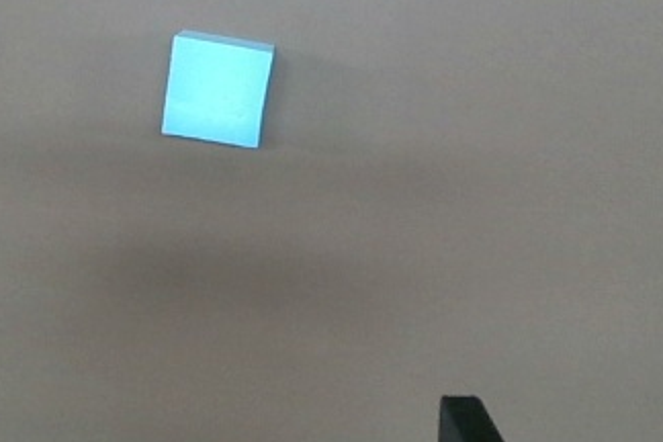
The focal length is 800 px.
fingertips—the small matte sky-blue cube distance?
A: 32 cm
B: 53 cm
C: 20 cm
Answer:
A: 32 cm
